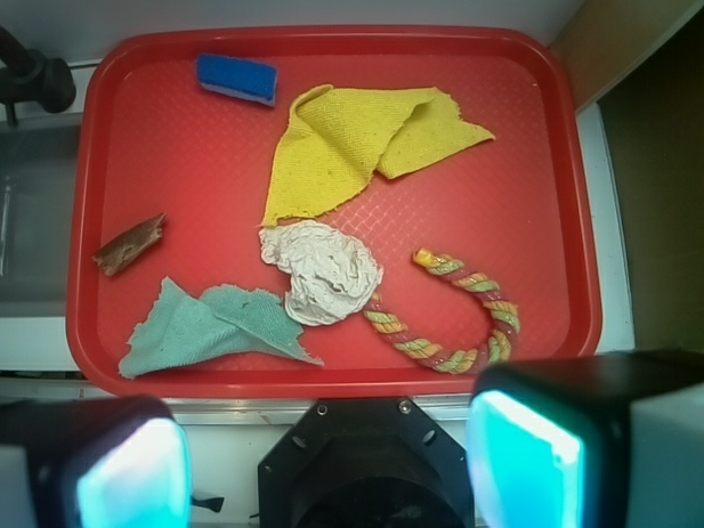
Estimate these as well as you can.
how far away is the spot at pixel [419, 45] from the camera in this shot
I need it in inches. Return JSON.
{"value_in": 12.8}
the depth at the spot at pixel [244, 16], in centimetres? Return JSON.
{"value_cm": 30.5}
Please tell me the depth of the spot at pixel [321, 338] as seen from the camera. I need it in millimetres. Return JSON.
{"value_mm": 293}
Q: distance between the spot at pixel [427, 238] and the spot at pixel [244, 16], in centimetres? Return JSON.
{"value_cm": 24.2}
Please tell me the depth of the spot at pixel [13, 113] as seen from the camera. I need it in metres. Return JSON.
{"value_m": 0.295}
